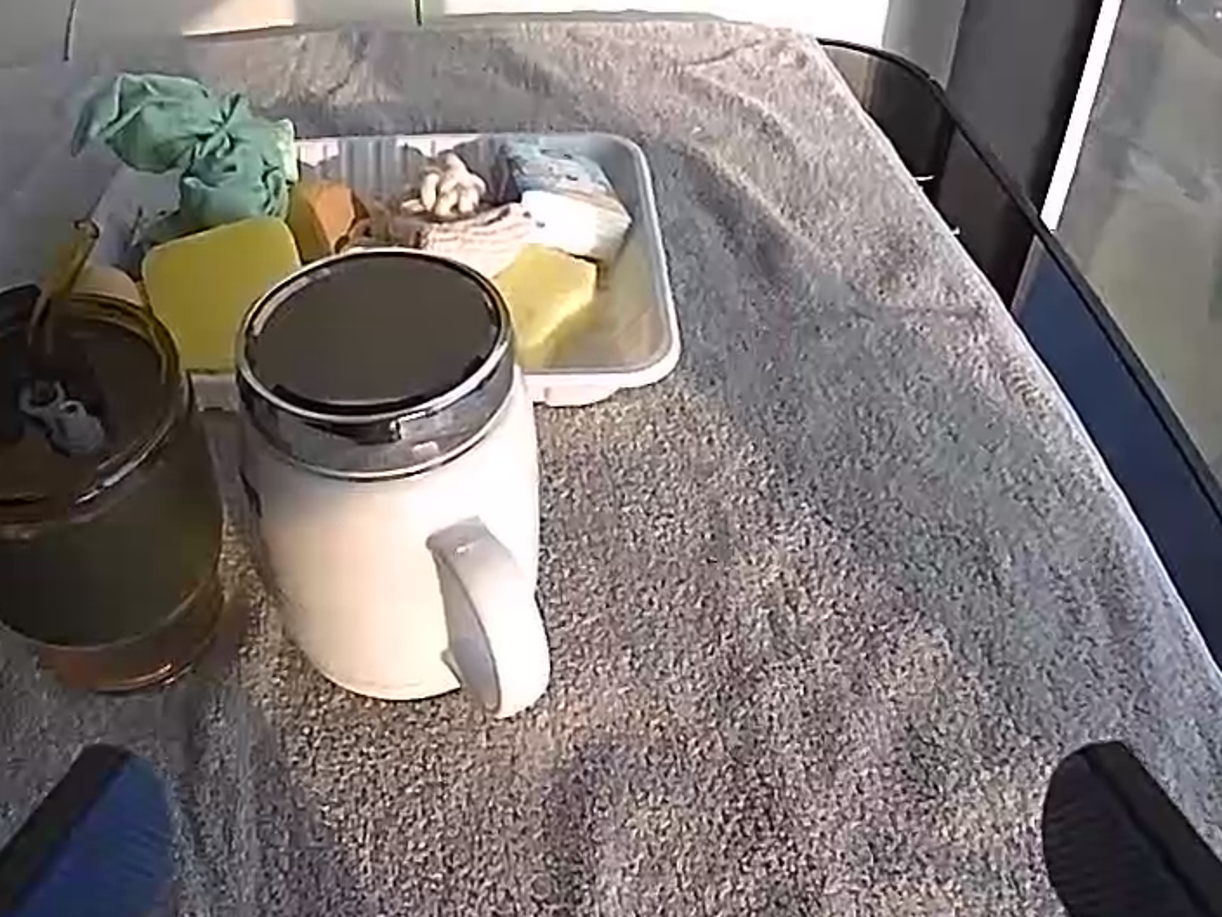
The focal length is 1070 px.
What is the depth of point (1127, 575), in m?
0.377
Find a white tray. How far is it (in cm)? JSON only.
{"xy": [643, 336], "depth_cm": 43.5}
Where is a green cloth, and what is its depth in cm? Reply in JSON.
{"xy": [188, 132], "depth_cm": 42.9}
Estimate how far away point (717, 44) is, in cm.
70.7
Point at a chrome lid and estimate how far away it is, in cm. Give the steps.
Location: (372, 367)
Endpoints: (238, 363), (514, 363)
Size in the image = 514 - 238 = 276 px
True size ≈ 7.3 cm
Distance from the camera = focal length × true size / size in the image = 1070 × 7.3 / 276 = 28.3 cm
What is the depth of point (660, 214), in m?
0.538
